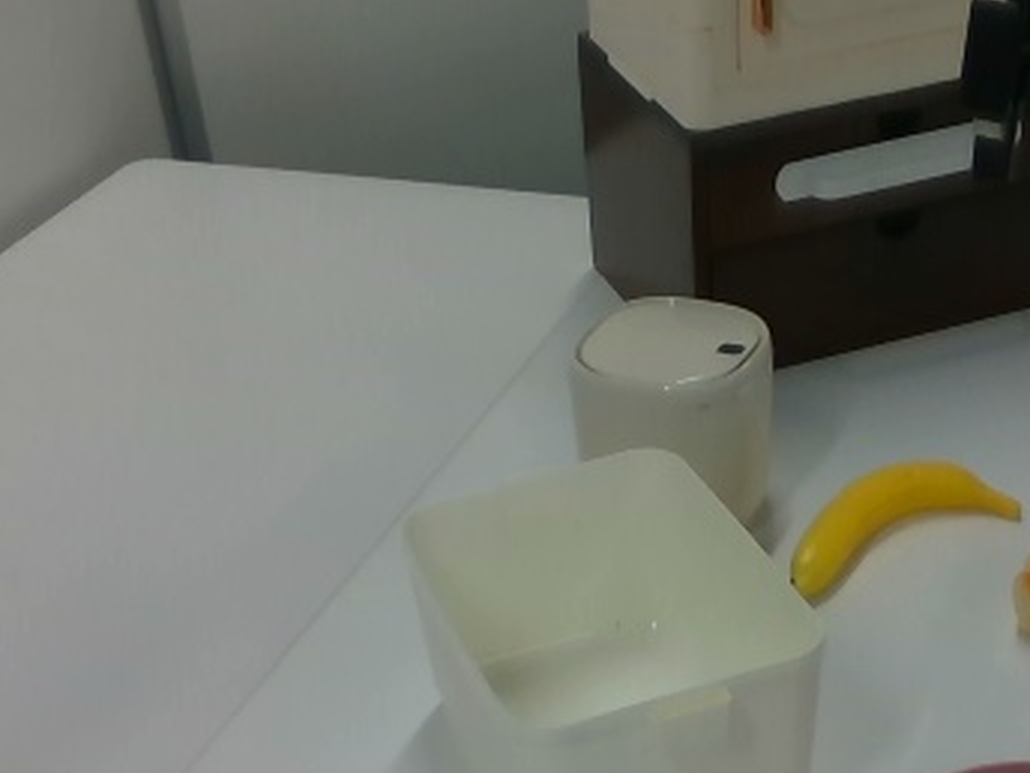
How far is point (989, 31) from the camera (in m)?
0.942
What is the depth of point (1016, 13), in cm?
93.1
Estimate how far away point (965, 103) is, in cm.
96.5
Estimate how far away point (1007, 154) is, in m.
0.996
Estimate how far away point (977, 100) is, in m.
0.962
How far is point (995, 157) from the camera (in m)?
0.993
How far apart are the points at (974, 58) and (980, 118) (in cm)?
4.1
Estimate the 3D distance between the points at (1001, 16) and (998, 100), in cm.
4.2
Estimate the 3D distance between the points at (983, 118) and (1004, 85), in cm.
3.5
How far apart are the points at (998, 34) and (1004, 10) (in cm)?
1.2
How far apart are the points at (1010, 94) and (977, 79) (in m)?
0.020
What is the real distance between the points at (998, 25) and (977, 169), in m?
0.088
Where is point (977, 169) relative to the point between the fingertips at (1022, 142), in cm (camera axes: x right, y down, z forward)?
-3.3, 2.5, -3.7
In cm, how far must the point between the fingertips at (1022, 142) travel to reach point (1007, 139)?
5.6
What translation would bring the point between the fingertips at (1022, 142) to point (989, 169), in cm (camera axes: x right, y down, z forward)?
-2.8, 2.6, -4.2
